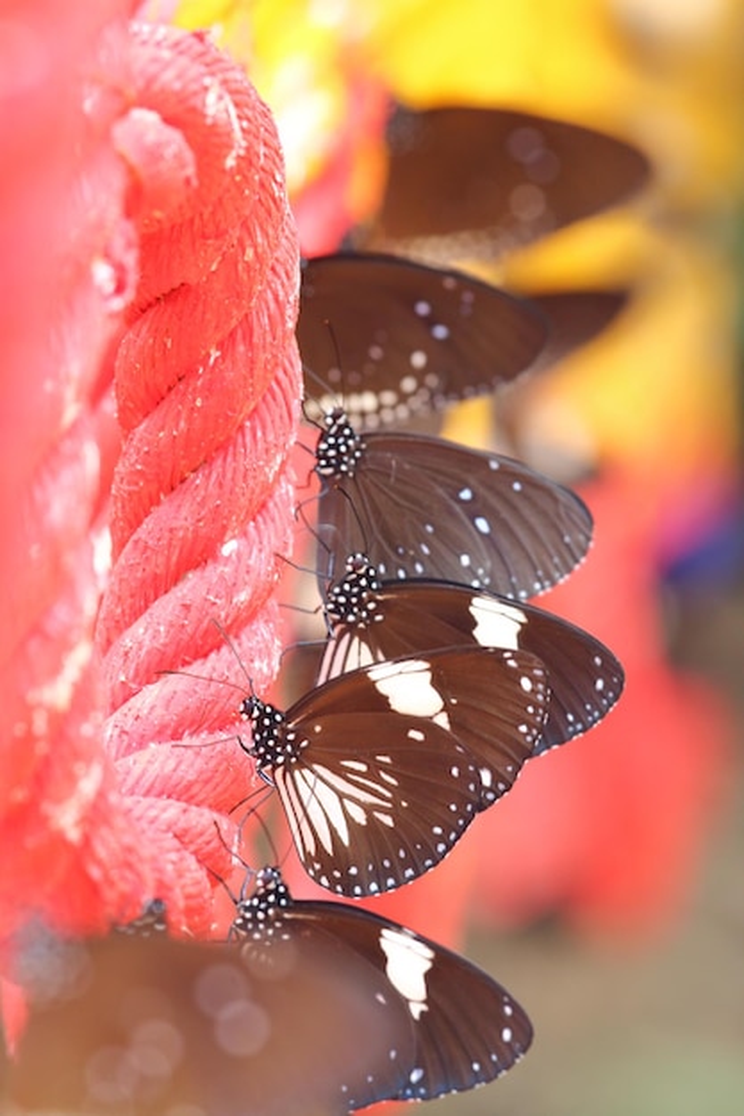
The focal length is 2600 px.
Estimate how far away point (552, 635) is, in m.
0.43
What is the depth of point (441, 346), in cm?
47.0
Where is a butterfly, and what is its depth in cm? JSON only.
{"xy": [398, 758], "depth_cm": 38.6}
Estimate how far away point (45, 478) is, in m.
0.30
